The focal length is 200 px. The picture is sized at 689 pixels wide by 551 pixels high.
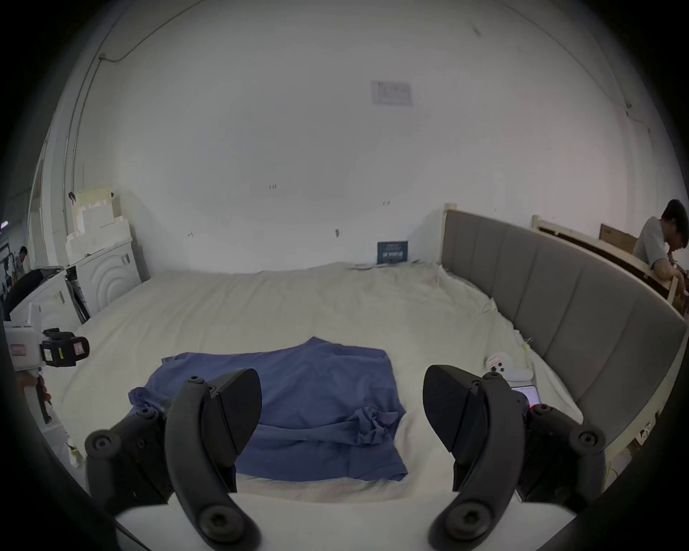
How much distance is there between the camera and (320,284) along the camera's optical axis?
896mm

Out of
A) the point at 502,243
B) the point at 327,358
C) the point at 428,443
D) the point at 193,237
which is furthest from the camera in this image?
the point at 193,237

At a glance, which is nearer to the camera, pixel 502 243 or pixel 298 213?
pixel 502 243

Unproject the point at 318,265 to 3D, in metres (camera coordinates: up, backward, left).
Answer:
(0.063, -1.170, 0.154)

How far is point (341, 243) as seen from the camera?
3.688 ft

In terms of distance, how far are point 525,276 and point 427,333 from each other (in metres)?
0.336

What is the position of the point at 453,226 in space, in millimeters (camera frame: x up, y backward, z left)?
(240, -886, -530)

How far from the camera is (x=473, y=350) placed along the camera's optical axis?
0.436 meters

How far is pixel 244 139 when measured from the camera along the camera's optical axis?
0.883 metres

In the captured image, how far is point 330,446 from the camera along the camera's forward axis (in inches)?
10.55

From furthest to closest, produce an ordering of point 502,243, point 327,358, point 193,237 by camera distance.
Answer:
point 193,237 > point 502,243 > point 327,358

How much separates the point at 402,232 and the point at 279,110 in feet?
3.208

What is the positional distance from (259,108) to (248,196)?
526 mm

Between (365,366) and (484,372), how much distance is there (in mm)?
285

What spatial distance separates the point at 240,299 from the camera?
782 mm

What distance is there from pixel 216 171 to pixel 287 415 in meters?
1.256

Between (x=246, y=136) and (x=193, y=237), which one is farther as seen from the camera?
(x=193, y=237)

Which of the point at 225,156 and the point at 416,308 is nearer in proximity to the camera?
the point at 416,308

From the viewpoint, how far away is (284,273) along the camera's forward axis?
3.435 ft

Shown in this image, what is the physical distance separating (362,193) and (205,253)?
1.056 metres

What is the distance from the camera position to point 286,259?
3.788ft

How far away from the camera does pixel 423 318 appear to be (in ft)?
1.954

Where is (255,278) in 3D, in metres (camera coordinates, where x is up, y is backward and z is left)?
(-0.012, -1.008, 0.471)
